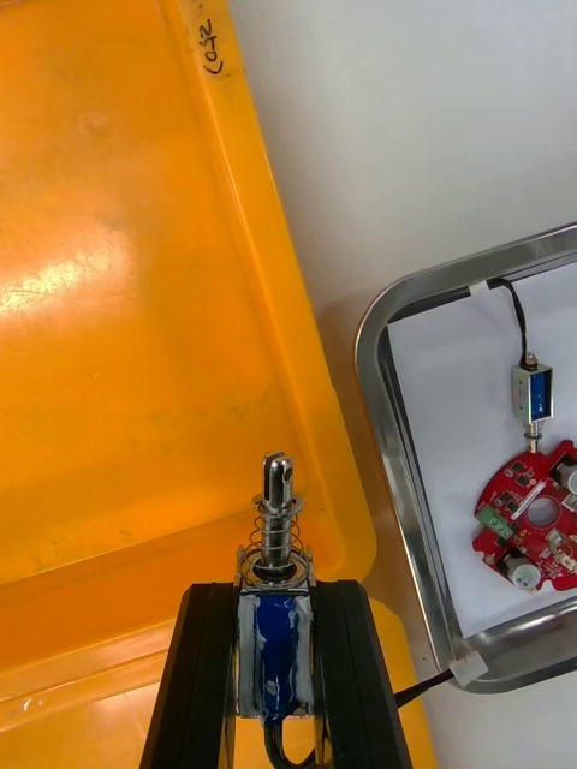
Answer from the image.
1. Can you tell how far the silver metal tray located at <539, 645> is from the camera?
11.4 inches
